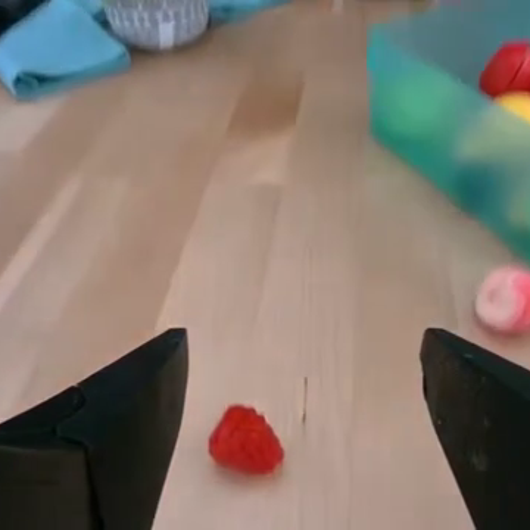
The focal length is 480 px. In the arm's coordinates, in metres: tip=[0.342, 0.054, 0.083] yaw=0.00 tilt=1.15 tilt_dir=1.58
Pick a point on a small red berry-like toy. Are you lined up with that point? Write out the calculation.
Small red berry-like toy: at (246, 451)
Where the gripper would land if lowered straight down: (288, 497)
Gap right in the picture ≈ -0.015 m
Gap up in the picture ≈ 0.012 m
Picture right, in the arm's axes = (cos(yaw), sin(yaw)) = (cos(0.00), sin(0.00)) = (1.000, 0.000)
Picture up, in the arm's axes = (-sin(yaw), cos(yaw)) = (0.000, 1.000)
Move = gap right · picture right + gap up · picture up = -0.015 · (1.000, 0.000) + 0.012 · (0.000, 1.000) = (-0.015, 0.012) m
Goal = tip + move = (0.342, 0.054) + (-0.015, 0.012) = (0.327, 0.066) m
Distance to move = √((-0.015)² + 0.012²) = 0.019 m
Lined up (within 0.02 m)? 0.019 < 0.02, so yes
